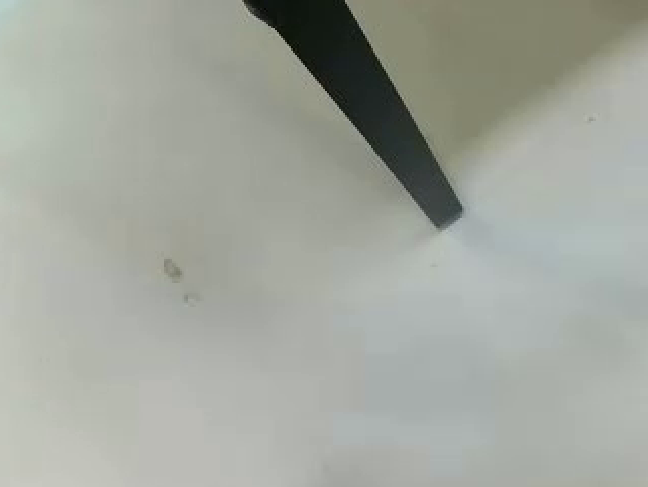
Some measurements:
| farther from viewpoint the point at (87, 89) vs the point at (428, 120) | point at (87, 89) |
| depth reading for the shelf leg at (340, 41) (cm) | 12.3 |
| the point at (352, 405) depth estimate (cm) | 24.1 |
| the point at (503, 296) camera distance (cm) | 23.3 |
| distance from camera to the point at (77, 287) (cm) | 28.2 |
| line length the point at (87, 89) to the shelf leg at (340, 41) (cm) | 20.5 |
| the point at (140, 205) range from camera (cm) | 27.9 |
